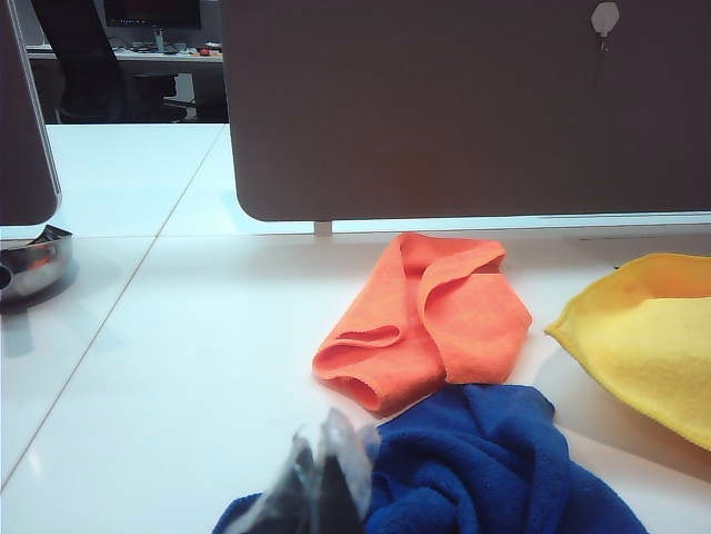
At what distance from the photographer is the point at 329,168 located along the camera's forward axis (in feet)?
1.929

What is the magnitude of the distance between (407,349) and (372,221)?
31.4cm

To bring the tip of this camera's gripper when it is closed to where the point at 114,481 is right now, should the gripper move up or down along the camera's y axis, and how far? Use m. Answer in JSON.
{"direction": "down", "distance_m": 0.086}

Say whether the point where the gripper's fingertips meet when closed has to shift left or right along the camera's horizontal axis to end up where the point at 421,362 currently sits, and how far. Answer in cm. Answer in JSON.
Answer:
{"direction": "right", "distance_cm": 5.0}

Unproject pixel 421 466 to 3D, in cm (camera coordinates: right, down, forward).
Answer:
(3.1, 10.8, 27.6)

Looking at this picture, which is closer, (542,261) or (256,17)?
(256,17)

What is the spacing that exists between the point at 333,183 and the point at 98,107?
263.2 cm

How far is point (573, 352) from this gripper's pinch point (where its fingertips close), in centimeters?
25.7

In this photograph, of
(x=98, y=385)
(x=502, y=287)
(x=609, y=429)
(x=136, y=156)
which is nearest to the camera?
(x=609, y=429)

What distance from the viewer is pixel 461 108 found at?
0.576 meters

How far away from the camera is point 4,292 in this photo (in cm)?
43.9

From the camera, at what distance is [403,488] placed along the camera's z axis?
271 millimetres

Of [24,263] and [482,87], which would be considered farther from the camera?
[482,87]

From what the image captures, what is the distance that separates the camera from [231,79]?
531 mm

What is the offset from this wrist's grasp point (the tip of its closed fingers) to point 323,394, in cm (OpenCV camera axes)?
(-2.1, 5.3, 27.1)

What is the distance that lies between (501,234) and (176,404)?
17.66 inches

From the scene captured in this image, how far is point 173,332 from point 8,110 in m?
0.303

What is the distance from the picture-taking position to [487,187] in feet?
2.051

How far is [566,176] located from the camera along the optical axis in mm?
633

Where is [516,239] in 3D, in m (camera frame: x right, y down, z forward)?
(0.189, -0.036, 0.631)

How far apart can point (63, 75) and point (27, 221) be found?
2572mm

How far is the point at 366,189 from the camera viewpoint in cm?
60.6

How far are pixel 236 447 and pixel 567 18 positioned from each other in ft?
1.758

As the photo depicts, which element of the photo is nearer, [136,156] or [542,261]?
[542,261]

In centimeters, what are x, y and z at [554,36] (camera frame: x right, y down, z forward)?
(20.7, -25.3, 55.3)

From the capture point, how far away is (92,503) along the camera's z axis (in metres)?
0.281

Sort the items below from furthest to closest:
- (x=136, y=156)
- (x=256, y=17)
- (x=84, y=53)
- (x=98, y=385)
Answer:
(x=84, y=53), (x=136, y=156), (x=256, y=17), (x=98, y=385)
